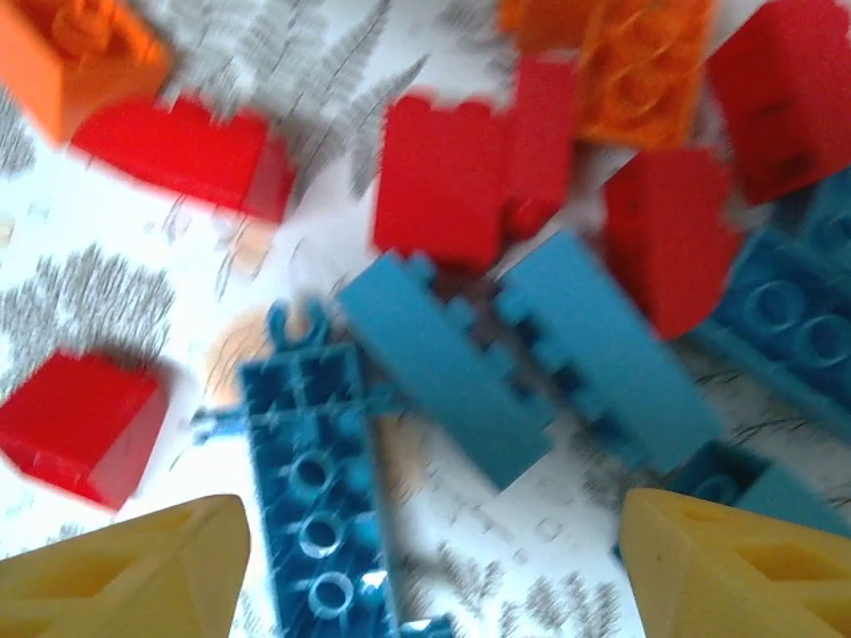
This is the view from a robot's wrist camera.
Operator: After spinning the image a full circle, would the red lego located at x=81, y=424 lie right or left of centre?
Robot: Left.
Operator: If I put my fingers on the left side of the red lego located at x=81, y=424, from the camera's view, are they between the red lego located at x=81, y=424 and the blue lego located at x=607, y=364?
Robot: No.
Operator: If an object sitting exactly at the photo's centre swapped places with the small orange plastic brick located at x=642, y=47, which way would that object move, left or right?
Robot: Right.
